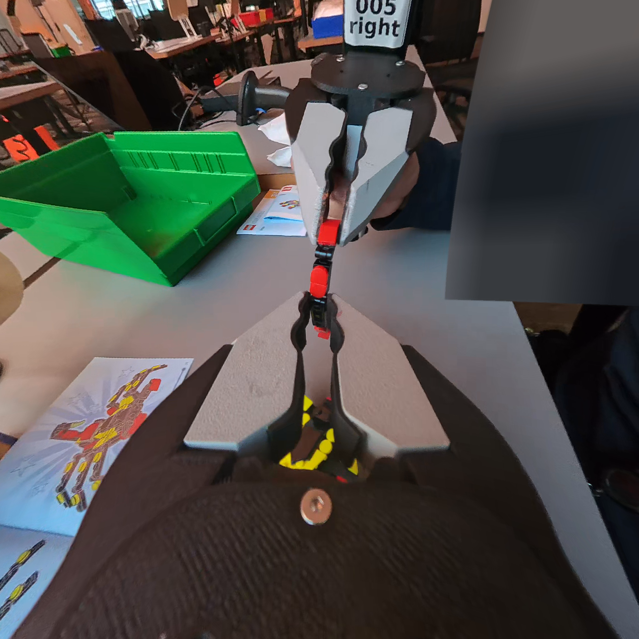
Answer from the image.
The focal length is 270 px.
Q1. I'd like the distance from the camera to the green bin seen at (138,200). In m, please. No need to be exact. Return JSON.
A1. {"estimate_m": 0.49}

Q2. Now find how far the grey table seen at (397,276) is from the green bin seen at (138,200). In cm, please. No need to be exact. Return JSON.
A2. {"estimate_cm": 49}

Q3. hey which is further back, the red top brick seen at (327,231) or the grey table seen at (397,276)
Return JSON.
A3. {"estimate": "grey table"}

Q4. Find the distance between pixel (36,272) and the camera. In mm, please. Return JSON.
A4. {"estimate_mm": 375}

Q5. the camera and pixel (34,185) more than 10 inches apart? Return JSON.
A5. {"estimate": true}

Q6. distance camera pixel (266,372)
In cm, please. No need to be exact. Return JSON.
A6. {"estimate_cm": 8}

